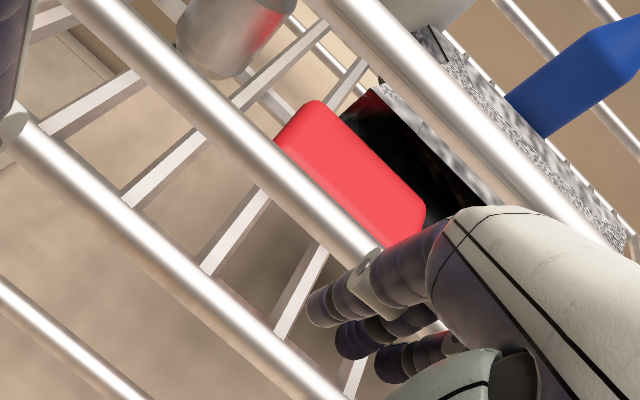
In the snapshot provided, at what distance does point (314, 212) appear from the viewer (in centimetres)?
25.9

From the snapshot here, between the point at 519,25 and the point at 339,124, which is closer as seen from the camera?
the point at 339,124

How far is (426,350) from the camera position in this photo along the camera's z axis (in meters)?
0.186

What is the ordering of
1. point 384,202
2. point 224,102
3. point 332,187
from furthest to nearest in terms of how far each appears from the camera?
point 384,202 → point 332,187 → point 224,102

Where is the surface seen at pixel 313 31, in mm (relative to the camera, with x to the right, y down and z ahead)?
(-6, -160, 546)

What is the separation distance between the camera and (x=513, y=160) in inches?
8.53

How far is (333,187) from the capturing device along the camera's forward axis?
1.248ft

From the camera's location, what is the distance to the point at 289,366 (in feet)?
1.039

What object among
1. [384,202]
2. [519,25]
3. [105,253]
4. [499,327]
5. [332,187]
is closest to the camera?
[499,327]

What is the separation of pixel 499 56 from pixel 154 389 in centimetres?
111.8

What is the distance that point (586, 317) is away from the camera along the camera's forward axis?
7.4cm

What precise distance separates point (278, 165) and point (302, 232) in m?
0.504

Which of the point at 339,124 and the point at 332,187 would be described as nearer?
the point at 332,187

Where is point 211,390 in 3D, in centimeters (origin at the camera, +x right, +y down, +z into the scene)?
(-10.4, 18.2, 54.9)

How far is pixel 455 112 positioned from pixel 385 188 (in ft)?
0.689

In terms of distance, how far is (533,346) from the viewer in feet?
0.259

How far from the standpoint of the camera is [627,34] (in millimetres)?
553

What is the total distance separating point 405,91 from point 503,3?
620 mm

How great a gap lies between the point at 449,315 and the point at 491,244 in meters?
0.016

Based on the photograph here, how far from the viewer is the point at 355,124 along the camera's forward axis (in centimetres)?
46.5

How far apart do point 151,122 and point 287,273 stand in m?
0.244

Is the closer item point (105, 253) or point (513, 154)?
point (513, 154)

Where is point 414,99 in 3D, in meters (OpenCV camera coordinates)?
(0.035, -0.038, 0.214)
